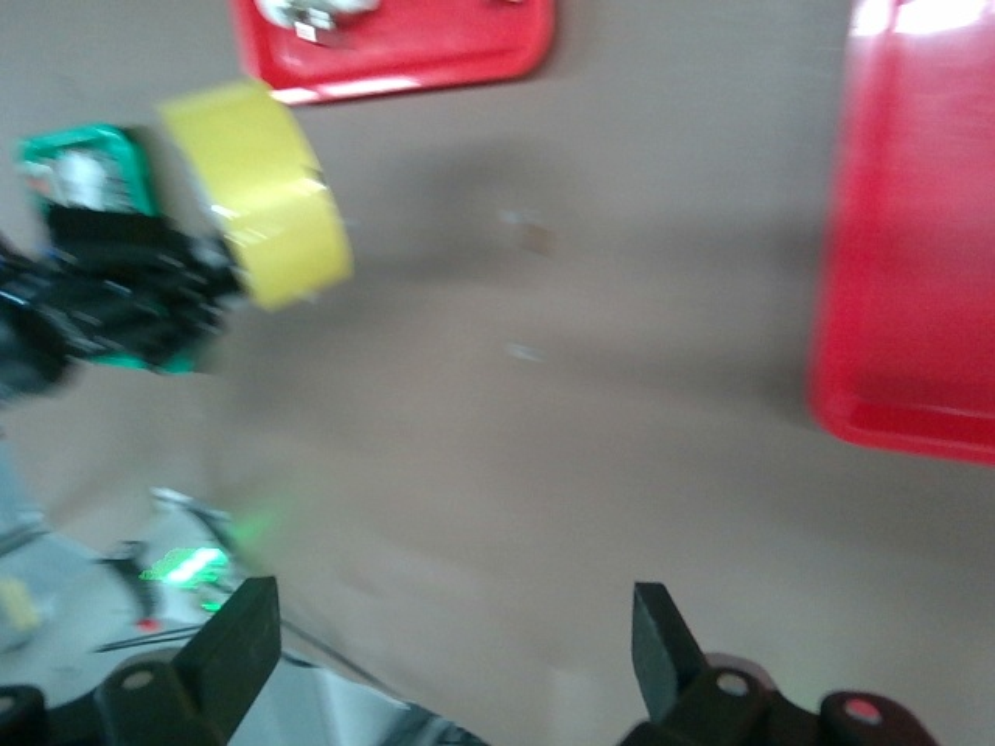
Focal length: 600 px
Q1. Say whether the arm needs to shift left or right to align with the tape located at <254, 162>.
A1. Left

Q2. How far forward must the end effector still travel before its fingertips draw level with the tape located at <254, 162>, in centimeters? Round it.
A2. 15 cm

